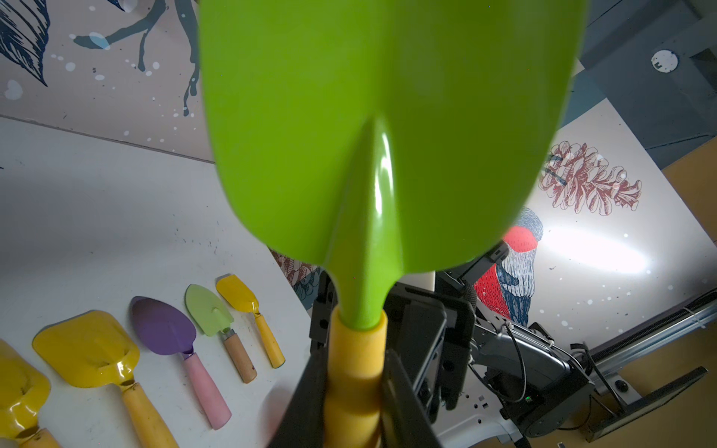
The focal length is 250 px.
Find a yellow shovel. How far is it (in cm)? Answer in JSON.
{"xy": [235, 291], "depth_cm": 50.6}
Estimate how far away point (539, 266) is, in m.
0.675
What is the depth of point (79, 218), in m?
0.357
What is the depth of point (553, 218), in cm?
66.0
